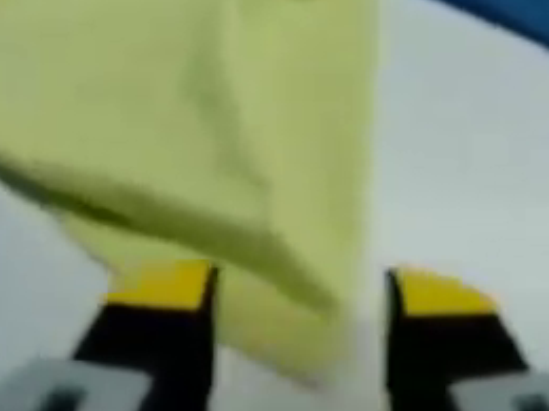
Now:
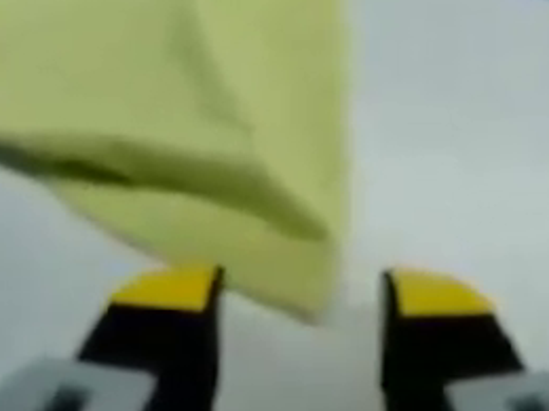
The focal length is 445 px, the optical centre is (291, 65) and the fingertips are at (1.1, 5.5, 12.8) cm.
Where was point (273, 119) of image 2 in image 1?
[289, 176]
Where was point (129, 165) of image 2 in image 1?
[136, 210]
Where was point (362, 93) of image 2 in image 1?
[382, 160]
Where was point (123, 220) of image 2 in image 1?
[125, 261]
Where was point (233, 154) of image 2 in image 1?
[245, 213]
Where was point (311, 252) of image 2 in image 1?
[319, 321]
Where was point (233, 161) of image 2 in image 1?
[244, 219]
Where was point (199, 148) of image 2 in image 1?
[210, 203]
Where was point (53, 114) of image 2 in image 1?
[64, 144]
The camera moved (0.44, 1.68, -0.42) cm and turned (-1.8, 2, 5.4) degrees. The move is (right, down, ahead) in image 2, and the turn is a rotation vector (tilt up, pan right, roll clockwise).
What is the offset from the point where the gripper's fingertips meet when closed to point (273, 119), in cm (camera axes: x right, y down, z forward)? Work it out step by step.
Match in image 1: (289, 176)
Lens distortion: small
Without the rotation = (289, 176) rotated by (1.8, -2, -5.4) degrees = (283, 162)
Disparity in y = 162 - 119 = 43 px
Pixels from centre = 162 - 65 = 97 px
Depth = (focal length * move down - pixels from centre * move ahead) / disparity = (445 * 1.68 - 97 * (-0.42)) / 43 = (747.6 - (-40.74)) / 43 = 788.34 / 43 = 18.3 cm
Right of the camera = (x - centre x) * depth / focal length = (273 - 291) * 18.3 / 445 = -0.7 cm
Down from the camera = (y - centre y) * depth / focal length = (119 - 65) * 18.3 / 445 = 2.2 cm
Offset = (right, down, depth) - fingertips = (-0.7, 2.2, 18.3) - (1.1, 5.5, 12.8) = (-1.8, -3.3, 5.5) cm
Is that point where the fingertips would close? no
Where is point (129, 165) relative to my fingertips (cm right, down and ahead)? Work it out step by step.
Match in image 1: (136, 210)
Lens distortion: too large to triangulate
Depth ~ 16.6 cm
Right of the camera ~ -6.4 cm
Down from the camera ~ 4.0 cm
Offset = (right, down, depth) - fingertips = (-6.4, 4.0, 16.6) - (1.1, 5.5, 12.8) = (-7.5, -1.5, 3.8) cm
Is that point where the fingertips would close? no
